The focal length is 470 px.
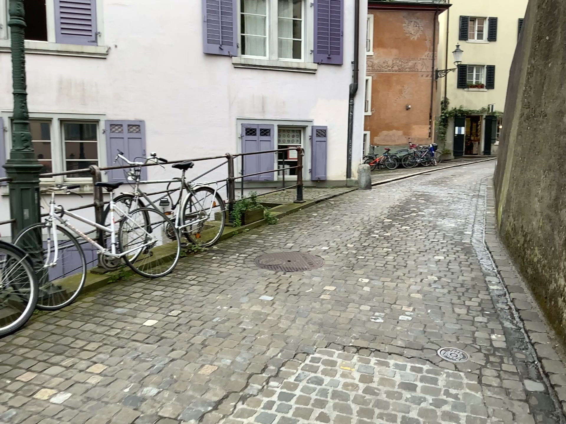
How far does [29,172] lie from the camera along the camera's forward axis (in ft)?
11.4

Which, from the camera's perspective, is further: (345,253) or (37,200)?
(345,253)

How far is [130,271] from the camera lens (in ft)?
14.2

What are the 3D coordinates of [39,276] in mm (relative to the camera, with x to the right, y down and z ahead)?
(-1751, 469, 3453)

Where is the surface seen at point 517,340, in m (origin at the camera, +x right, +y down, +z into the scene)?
(1.53, 0.82, 3.01)

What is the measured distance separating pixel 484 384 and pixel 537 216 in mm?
1723

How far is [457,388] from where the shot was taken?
2.49 metres

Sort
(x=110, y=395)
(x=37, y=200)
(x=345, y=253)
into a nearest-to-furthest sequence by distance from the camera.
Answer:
(x=110, y=395) < (x=37, y=200) < (x=345, y=253)

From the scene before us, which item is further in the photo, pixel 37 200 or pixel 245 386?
pixel 37 200

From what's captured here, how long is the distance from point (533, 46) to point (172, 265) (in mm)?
3758

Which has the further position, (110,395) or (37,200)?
(37,200)

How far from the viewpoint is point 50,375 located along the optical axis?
8.47ft

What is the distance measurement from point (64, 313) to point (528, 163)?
13.0 feet

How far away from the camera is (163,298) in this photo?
3725 millimetres

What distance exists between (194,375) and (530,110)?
3.54 m

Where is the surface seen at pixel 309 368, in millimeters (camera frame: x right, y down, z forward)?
(178, 893, 2680)

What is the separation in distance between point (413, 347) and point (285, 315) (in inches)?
36.2

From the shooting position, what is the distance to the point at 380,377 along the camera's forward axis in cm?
260

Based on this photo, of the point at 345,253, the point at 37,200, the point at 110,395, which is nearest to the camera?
the point at 110,395

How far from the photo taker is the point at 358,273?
14.2ft

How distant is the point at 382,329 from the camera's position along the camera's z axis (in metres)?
3.19

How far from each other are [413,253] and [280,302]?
192 centimetres

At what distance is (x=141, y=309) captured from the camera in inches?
138
